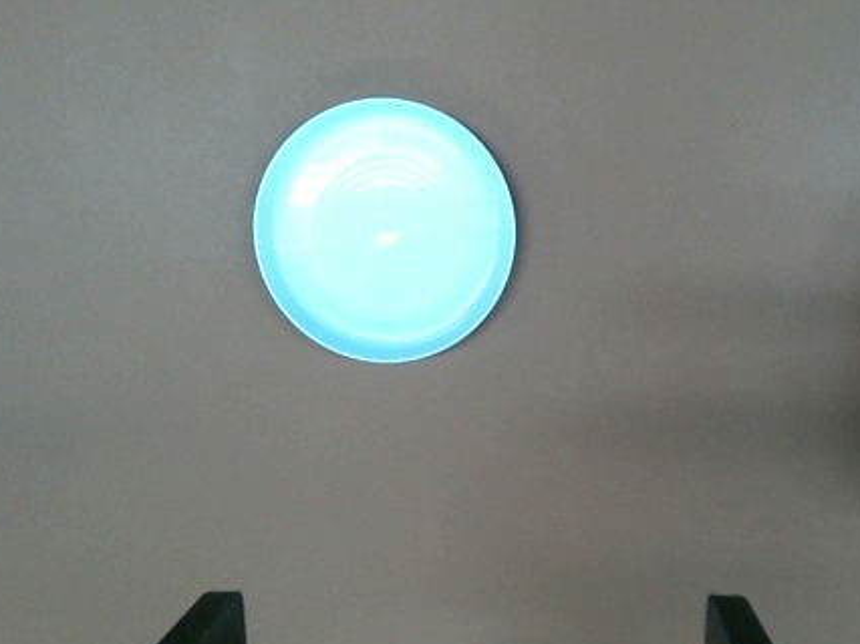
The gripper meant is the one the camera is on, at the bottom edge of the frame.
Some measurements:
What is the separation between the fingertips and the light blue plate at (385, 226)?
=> 43.5 cm
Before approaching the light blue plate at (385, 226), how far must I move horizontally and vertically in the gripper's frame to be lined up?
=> left 9.0 cm and up 11.2 cm
